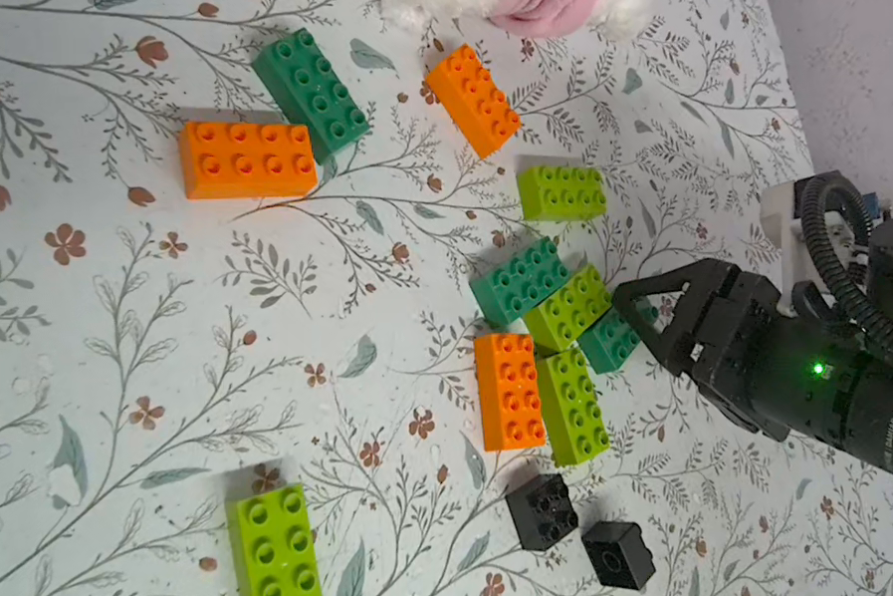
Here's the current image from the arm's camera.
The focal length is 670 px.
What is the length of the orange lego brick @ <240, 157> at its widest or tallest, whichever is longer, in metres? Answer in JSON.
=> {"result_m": 0.064}
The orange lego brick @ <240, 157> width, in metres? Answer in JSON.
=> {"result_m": 0.035}
